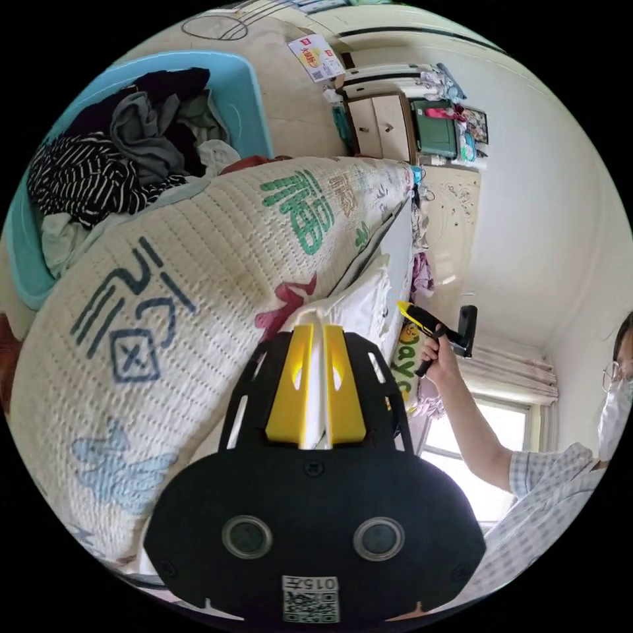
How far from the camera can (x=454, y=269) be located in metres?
1.382

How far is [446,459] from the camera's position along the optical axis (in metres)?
1.153

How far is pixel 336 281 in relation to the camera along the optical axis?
0.743ft

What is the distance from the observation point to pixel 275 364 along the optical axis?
3.51 inches

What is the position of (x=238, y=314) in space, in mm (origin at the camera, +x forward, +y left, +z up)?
(111, 50, 5)

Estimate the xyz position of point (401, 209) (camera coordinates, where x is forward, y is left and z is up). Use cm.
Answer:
(51.5, -27.9, 37.8)

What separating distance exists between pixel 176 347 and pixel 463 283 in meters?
2.049

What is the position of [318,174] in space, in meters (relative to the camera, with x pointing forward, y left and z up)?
(0.169, -0.001, 0.167)

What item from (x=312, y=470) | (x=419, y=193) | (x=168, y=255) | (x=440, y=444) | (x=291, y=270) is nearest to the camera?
(x=312, y=470)

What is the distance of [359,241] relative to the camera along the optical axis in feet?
0.894

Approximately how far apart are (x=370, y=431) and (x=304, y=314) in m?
0.116

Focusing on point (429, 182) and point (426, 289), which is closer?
point (429, 182)

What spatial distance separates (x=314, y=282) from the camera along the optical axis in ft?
0.594

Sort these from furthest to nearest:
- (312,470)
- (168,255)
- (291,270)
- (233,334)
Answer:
(291,270)
(233,334)
(168,255)
(312,470)

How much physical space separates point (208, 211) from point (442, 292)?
200.7 cm

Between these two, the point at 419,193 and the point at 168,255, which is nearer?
the point at 168,255

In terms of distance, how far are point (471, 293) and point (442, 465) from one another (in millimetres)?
1663

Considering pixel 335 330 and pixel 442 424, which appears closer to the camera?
pixel 335 330

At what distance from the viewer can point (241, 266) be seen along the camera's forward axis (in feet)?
0.351

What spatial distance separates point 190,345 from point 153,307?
0.092ft

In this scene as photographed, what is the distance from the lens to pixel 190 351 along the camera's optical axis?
0.085 metres

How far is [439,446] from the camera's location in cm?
126.4

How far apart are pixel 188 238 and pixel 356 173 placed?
0.985 ft
